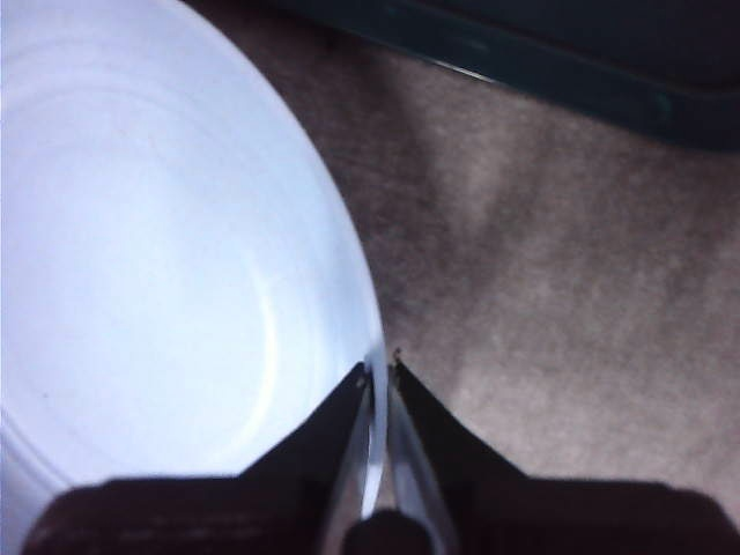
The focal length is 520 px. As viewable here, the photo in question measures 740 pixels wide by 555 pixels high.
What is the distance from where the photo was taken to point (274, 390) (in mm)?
155

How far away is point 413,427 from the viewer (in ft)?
0.313

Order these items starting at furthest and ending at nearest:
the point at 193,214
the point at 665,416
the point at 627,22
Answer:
1. the point at 193,214
2. the point at 665,416
3. the point at 627,22

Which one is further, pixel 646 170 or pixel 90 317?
pixel 90 317

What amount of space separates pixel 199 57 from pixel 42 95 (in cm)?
5.6

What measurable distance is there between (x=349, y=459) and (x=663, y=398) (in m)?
0.080

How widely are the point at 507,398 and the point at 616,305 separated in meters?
0.036

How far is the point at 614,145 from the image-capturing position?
0.374ft

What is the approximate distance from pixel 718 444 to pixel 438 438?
0.078m

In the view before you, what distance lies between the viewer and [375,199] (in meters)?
0.133

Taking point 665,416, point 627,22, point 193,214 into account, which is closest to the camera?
point 627,22

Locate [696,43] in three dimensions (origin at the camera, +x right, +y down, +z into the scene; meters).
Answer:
(0.062, -0.046, 0.102)

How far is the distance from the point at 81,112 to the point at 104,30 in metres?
0.025

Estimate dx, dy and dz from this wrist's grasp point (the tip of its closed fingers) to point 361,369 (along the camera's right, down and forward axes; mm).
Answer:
(-5, -7, 0)

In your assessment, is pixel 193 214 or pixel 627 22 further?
pixel 193 214

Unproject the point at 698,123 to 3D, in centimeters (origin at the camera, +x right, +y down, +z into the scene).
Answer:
(6.5, -3.1, 10.6)

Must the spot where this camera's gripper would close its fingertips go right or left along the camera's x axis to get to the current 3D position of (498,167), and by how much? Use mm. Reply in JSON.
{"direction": "right", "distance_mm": 27}

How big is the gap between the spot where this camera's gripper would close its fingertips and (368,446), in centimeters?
1.2

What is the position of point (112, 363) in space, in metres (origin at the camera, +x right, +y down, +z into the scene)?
(-0.086, 0.028, 0.170)

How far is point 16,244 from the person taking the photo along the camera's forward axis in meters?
0.166

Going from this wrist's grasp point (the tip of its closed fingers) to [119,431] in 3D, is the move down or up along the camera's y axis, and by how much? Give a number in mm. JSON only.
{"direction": "down", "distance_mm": 23}

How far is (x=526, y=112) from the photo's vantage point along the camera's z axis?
11.8 cm

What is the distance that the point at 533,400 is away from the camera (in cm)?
13.4

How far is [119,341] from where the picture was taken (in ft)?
0.546

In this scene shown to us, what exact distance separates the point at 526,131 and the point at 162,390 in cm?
13.3

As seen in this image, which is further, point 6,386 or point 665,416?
point 6,386

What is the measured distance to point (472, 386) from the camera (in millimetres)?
138
